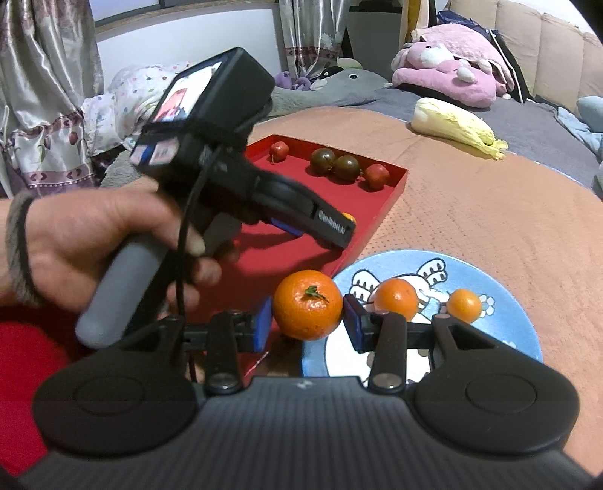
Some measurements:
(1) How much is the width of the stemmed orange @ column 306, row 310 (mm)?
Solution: 34
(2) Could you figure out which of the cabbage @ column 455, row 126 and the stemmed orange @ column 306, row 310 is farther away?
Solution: cabbage
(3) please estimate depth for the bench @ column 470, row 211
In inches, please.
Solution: 12.9
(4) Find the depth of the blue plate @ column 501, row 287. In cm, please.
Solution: 21.4
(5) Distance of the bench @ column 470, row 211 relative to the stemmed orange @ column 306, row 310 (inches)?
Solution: 12.0
